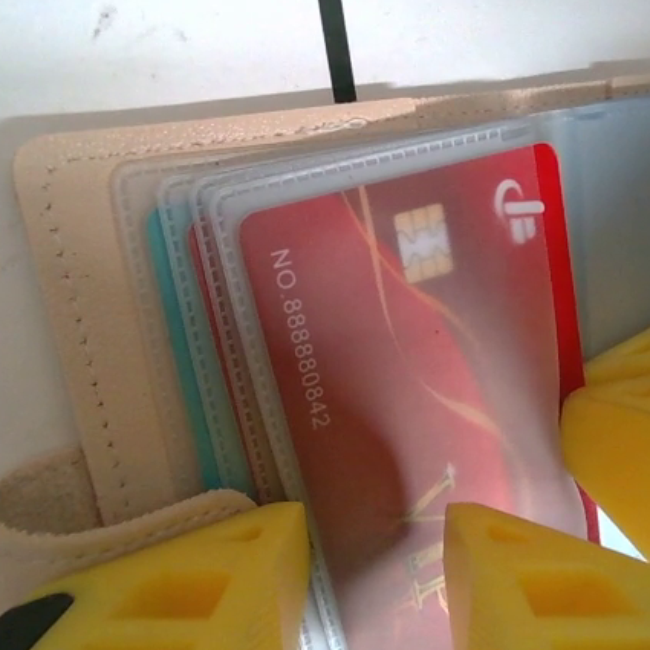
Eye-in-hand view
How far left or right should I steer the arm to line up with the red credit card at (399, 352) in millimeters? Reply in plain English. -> Measured sideways from the fingers, the position of the red credit card at (399, 352) is 4 mm right.
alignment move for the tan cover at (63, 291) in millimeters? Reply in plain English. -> Before approaching the tan cover at (63, 291), the arm must first move 41 mm left and 40 mm up.
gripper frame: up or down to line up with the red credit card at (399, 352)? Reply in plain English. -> To aim directly at the red credit card at (399, 352), the end effector must shift, in its own frame, up.
